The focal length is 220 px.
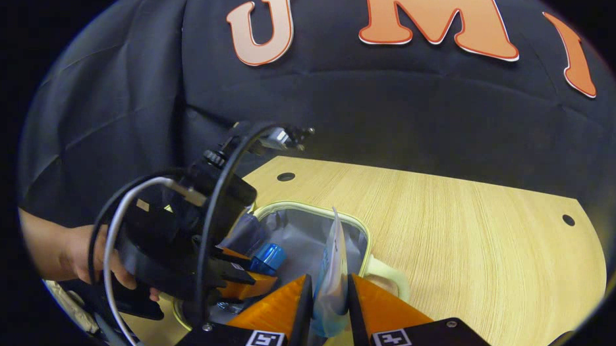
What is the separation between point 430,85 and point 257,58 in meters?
0.504

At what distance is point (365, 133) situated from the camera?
55.9 centimetres

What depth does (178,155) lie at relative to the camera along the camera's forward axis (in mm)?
848

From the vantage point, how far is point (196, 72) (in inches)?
28.22

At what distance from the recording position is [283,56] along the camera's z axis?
0.524 meters

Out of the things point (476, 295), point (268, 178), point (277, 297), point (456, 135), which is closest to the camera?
point (277, 297)

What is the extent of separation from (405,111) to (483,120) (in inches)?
7.95

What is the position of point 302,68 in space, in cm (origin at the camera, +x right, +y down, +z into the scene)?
(-2.1, -32.6, 52.3)

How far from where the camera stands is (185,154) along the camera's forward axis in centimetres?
88.0

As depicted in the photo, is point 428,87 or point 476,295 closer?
point 476,295

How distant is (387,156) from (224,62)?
2.202ft

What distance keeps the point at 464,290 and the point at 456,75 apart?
0.482 metres

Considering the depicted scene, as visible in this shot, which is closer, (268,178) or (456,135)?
(456,135)

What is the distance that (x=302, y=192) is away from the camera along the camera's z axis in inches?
22.15

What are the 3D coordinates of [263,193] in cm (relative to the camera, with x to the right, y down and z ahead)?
(-12.6, 6.4, 58.4)

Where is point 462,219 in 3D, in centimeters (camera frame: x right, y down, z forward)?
(33.5, 11.1, 36.5)

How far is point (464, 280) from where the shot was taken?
23.4cm

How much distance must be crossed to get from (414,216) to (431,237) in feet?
0.244

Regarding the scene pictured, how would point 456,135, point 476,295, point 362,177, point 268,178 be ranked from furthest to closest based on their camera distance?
point 268,178, point 362,177, point 456,135, point 476,295

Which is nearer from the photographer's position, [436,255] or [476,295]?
[476,295]

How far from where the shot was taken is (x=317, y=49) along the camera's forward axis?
0.468 meters

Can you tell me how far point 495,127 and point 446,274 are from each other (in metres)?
0.397

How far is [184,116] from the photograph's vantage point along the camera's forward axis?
828mm
